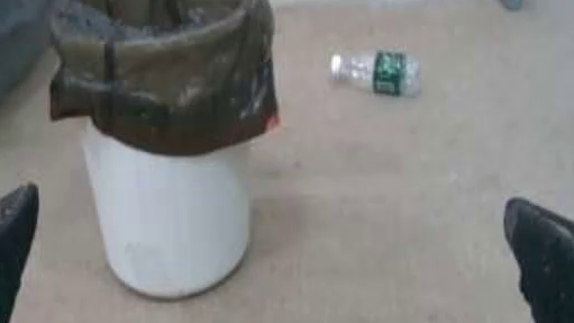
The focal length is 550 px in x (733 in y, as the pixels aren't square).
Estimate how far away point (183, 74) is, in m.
0.553
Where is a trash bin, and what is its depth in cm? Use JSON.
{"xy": [166, 167], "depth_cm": 59.8}
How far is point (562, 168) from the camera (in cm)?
78.9
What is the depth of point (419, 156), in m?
0.850
